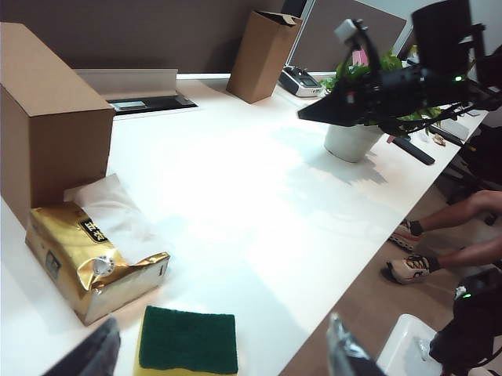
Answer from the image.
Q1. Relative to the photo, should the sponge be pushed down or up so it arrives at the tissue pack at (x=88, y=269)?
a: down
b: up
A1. b

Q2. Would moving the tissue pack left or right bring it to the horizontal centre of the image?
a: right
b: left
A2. a

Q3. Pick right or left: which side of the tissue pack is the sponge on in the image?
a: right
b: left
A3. a

